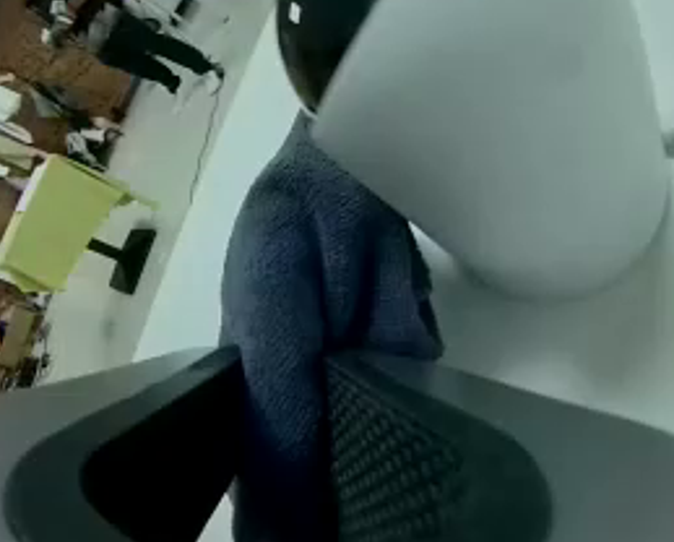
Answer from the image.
Question: Of the spot at (19, 261) and the cloth at pixel (310, 287), which one is farther from the camera?
Answer: spot at (19, 261)

Question: Is the spot at (264, 121) located more distant from the camera compared to the spot at (63, 298)? Answer yes or no.
Answer: no

Question: Which one is less deep in the scene, the spot at (126, 274) or the spot at (22, 56)?
Answer: spot at (126, 274)

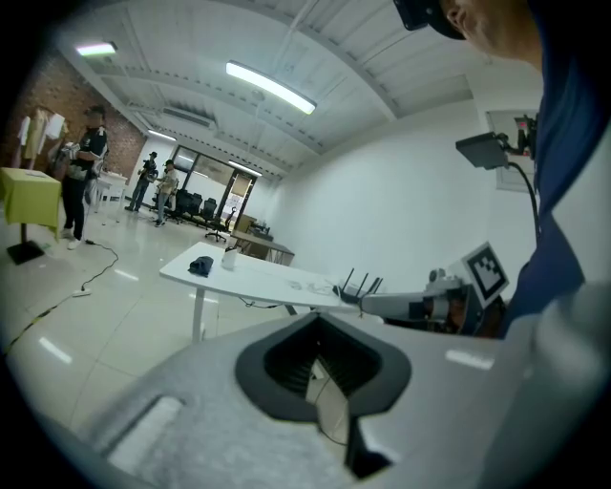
Question: Of the spot at (407, 160) and the cloth at pixel (200, 265), which one is farther from the camera?
Answer: spot at (407, 160)

Question: Is the spot at (383, 148) located more distant from the camera compared to the spot at (313, 207)? Answer yes or no.
Answer: no

Question: Which one is less deep in the scene, the spot at (403, 210) or the spot at (297, 159)?
Answer: spot at (403, 210)

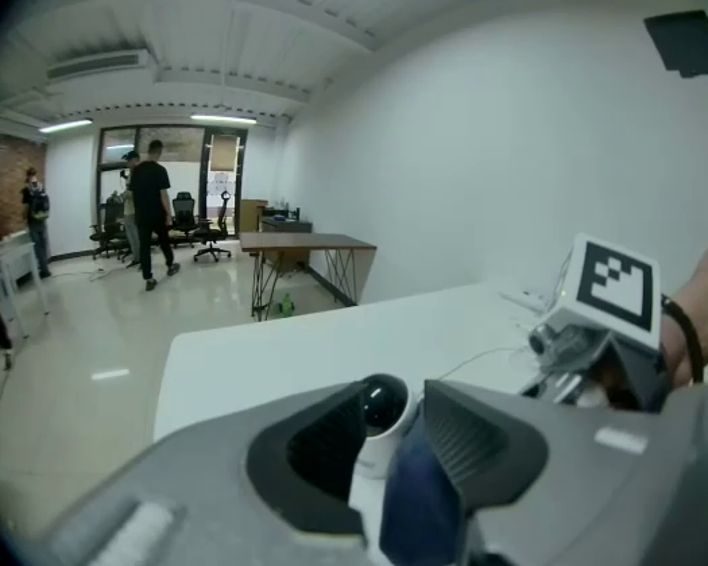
Question: Of the spot at (310, 167) and the spot at (340, 131), which one is farther from the camera?
Answer: spot at (310, 167)

Question: Is the spot at (530, 194) located more distant from the camera compared to the spot at (255, 223)? Answer yes or no.
Answer: no

Question: Which one is less deep in the scene, the spot at (306, 379) or the spot at (513, 179)?
Answer: spot at (306, 379)

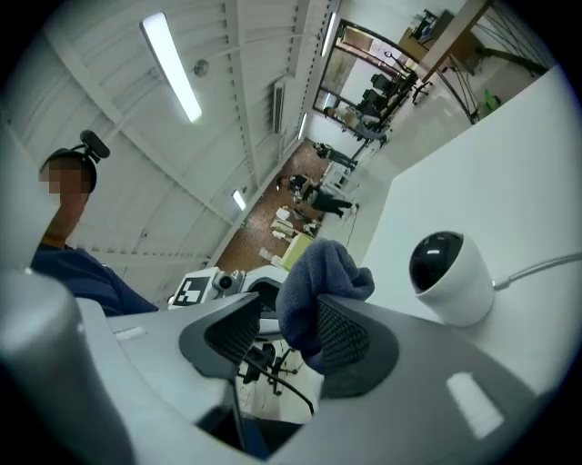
Question: Of the spot at (183, 128) and the spot at (396, 147), which one is farther from the camera?
Answer: spot at (396, 147)

Question: Is the spot at (217, 241) located more distant from the camera compared to the spot at (195, 178)? Answer yes or no.
Answer: yes

Question: Which one is less deep in the scene, the spot at (408, 245) or the spot at (267, 184)?
Answer: spot at (408, 245)

